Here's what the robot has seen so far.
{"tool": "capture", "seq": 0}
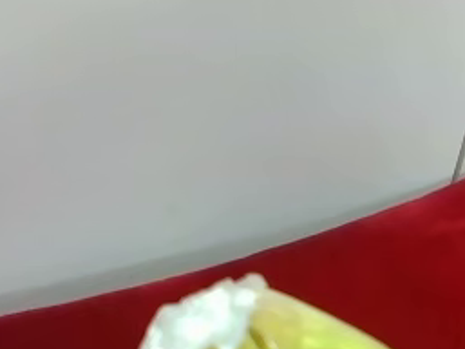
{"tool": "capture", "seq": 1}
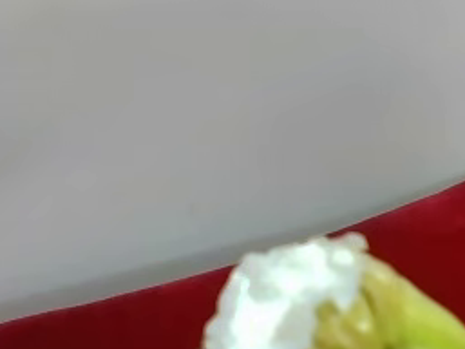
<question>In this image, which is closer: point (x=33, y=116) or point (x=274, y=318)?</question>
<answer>point (x=274, y=318)</answer>
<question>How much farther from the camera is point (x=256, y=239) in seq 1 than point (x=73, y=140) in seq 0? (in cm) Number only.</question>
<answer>8</answer>
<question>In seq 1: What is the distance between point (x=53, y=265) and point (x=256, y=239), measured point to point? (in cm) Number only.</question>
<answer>11</answer>
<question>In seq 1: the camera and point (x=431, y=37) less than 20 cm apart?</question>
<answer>No.</answer>
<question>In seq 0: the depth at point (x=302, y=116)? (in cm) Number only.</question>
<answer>55</answer>
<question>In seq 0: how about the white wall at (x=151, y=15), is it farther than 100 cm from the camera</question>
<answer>No.</answer>
